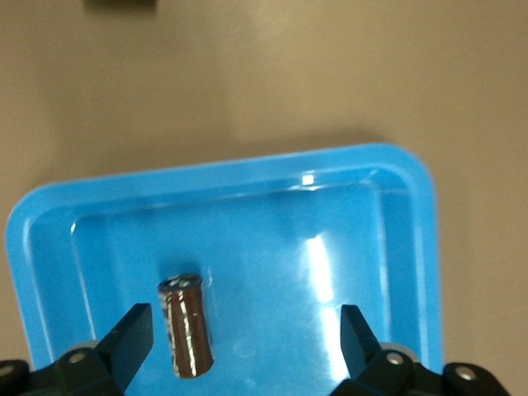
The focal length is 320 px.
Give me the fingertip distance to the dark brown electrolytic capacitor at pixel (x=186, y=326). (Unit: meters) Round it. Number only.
0.06

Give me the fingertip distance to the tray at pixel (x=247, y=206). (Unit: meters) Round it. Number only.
0.08

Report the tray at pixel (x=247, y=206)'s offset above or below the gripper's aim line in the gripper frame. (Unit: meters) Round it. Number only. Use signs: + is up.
0.05

